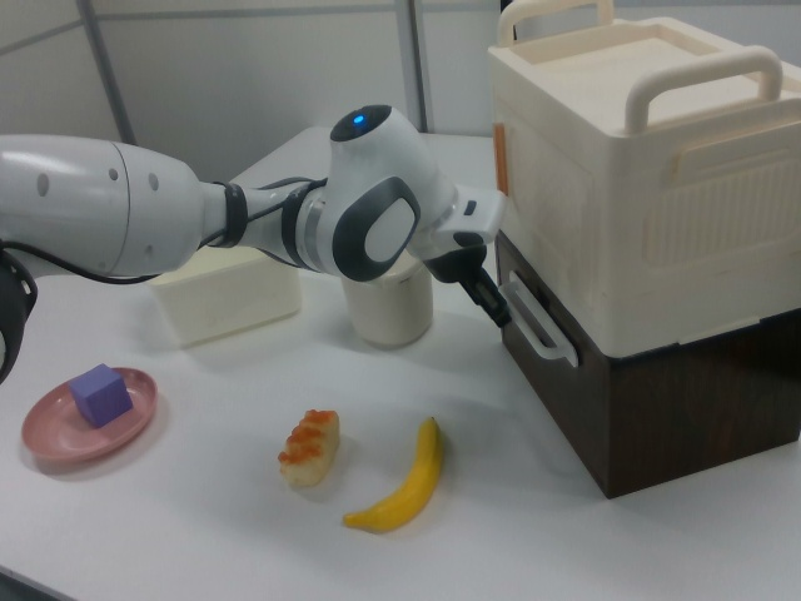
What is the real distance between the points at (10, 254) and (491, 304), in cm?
52.8
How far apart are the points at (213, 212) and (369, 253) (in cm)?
16.0
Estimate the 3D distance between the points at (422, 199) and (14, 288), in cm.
41.5
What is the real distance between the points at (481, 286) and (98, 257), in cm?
45.9
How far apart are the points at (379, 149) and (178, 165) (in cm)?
21.1
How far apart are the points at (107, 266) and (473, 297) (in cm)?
46.8
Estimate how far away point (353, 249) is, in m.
0.743
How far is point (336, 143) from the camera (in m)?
0.761
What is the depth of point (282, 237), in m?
0.802
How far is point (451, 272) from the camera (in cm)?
87.9
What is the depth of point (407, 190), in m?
0.772
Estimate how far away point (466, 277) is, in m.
0.887
